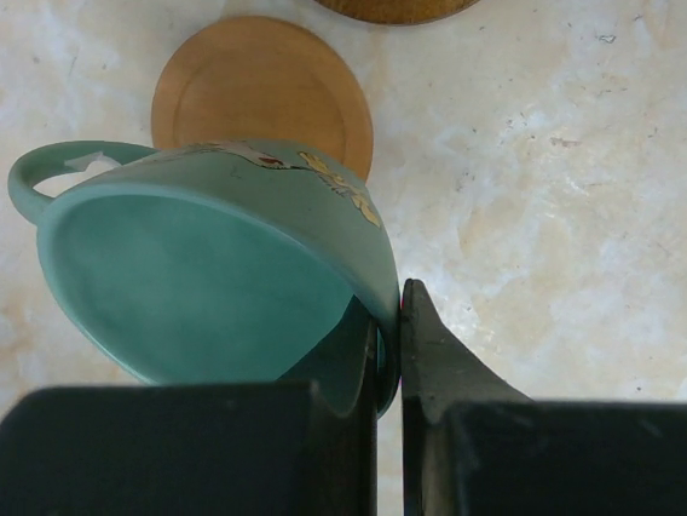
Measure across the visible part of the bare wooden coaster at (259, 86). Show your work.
Real span ≈ 8.3 cm
Edges: (161, 74), (367, 106)
Span in the image = √((367 − 161)² + (106 − 74)²) = 208 px
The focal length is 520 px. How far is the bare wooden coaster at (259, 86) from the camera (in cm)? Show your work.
Depth = focal length × real span ÷ span in the image = 520 × 8.3 ÷ 208 = 20.8 cm
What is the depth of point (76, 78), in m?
0.21
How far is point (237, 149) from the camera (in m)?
0.13
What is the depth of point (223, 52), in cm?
19.8
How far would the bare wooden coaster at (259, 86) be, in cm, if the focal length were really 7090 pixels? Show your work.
Depth = focal length × real span ÷ span in the image = 7090 × 8.3 ÷ 208 = 282.9 cm
